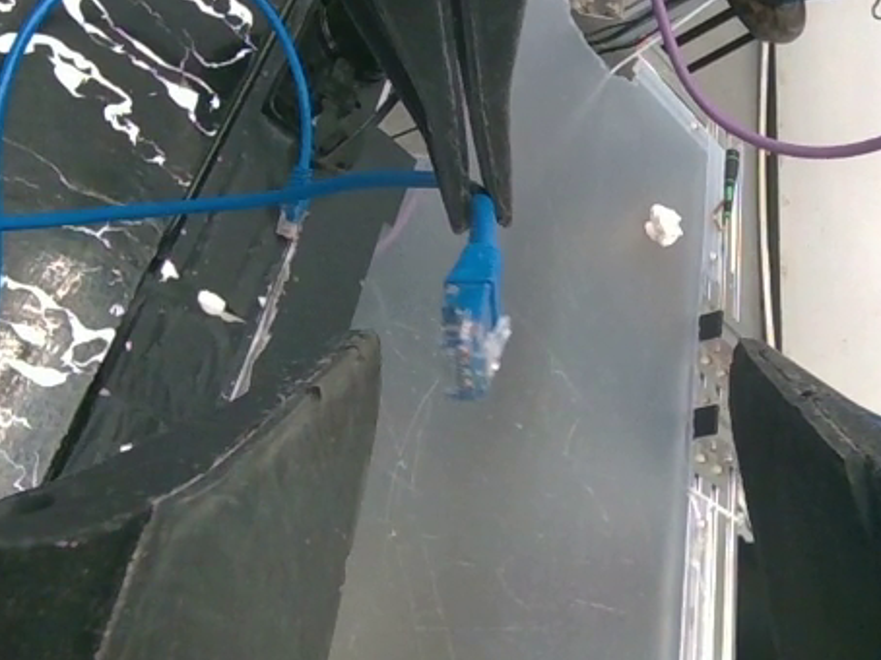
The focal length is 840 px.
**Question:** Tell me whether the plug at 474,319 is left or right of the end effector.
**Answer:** Left

